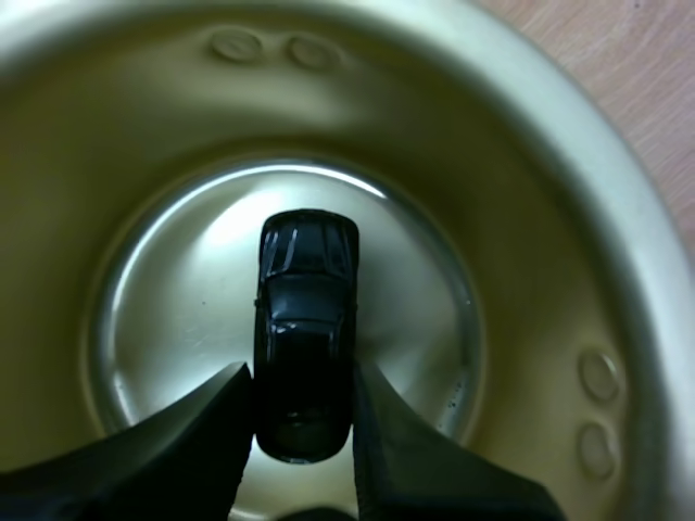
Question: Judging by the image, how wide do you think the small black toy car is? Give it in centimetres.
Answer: about 2.5 cm

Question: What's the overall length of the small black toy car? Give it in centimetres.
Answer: about 6.6 cm

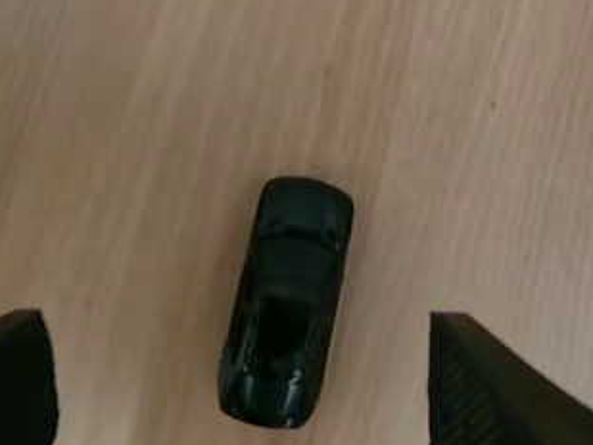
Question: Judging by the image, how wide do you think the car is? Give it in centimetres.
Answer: about 2.7 cm

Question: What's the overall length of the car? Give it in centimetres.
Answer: about 6.7 cm

